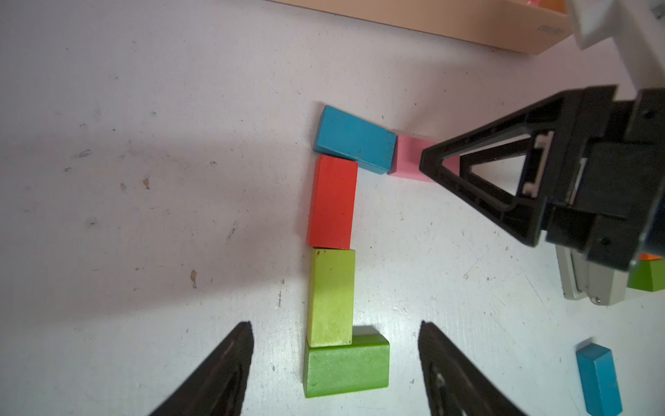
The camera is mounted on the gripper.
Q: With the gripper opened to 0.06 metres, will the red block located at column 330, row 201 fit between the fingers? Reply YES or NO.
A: YES.
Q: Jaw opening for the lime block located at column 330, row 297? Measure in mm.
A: 31 millimetres
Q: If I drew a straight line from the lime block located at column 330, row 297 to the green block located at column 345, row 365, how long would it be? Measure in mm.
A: Straight line: 44 millimetres.
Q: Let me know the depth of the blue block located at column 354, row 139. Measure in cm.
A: Its depth is about 16.8 centimetres.
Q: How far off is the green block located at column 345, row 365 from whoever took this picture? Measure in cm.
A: Depth: 15.6 centimetres.
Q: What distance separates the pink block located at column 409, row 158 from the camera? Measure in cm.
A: Maybe 17.9 centimetres.
